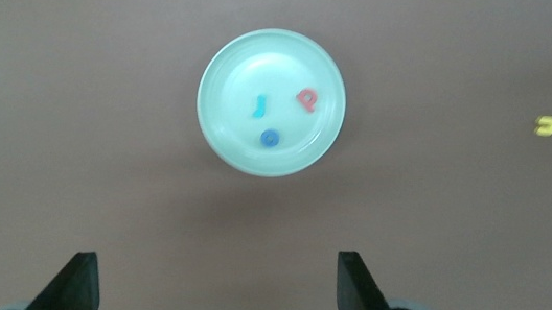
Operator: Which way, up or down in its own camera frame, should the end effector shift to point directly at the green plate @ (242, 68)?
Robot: In the picture, up.
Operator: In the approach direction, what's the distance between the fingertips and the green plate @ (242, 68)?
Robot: Something like 40.0cm.
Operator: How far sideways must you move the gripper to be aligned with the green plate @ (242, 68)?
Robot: 0.6cm to the right, roughly.
